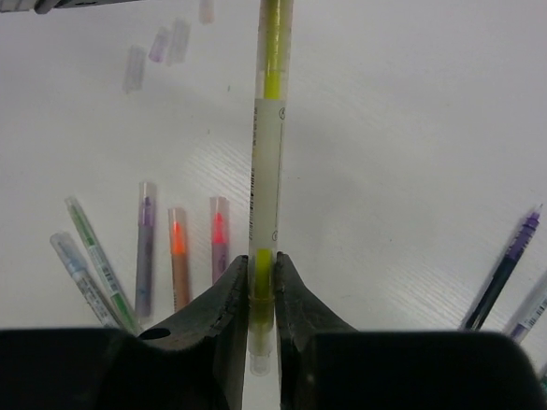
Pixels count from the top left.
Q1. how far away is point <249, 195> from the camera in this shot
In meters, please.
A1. Around 0.307 m.

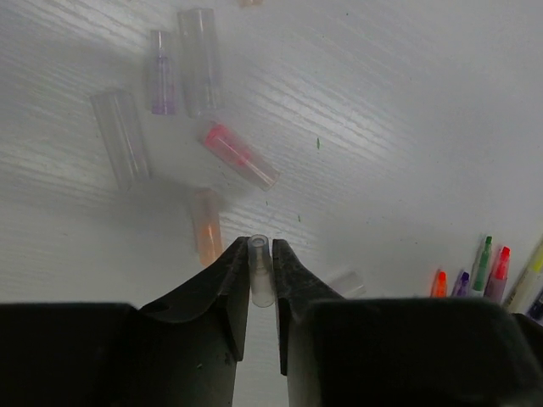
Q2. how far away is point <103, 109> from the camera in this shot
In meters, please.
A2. Around 0.140 m.

